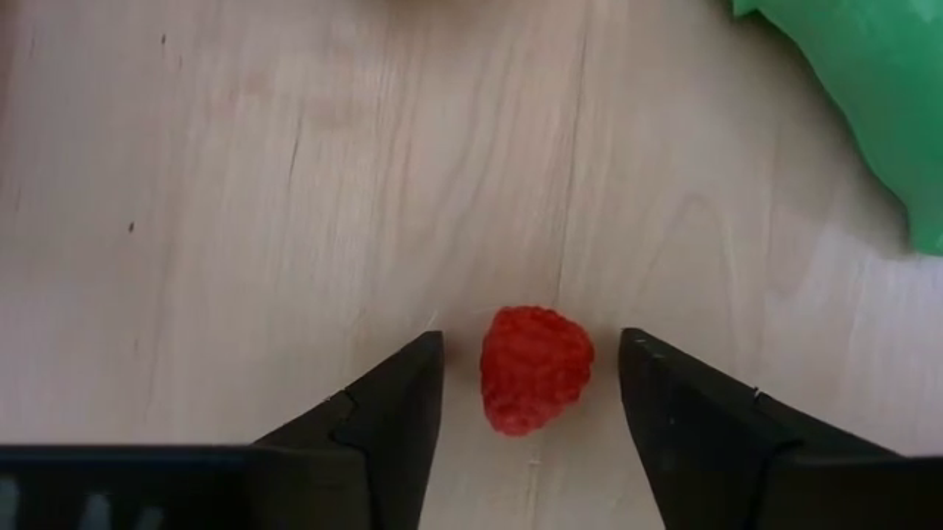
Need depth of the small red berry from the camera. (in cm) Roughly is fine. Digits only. 10
